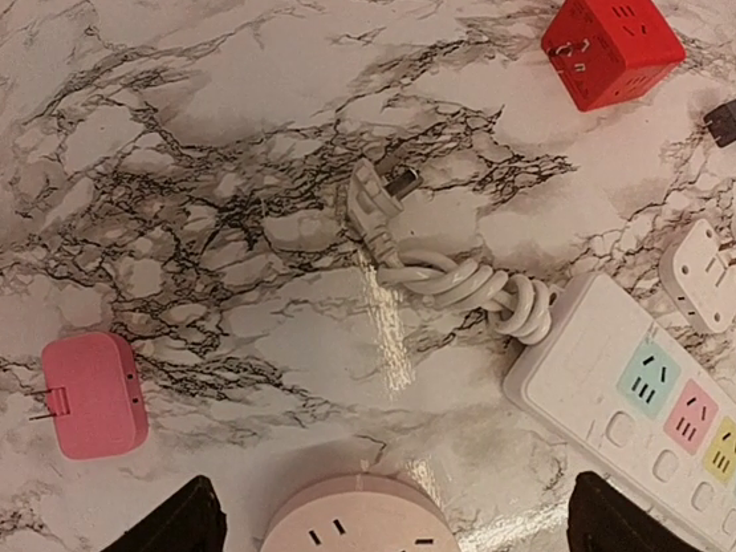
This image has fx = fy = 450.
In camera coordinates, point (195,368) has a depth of 21.8 cm.
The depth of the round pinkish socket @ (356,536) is 18.1 cm.
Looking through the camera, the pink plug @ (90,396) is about 19.7 cm away.
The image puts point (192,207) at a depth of 23.1 cm.
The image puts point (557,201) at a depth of 24.1 cm.
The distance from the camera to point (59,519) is 19.9 cm.
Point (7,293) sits 21.8 cm from the camera.
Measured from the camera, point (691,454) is 19.1 cm away.
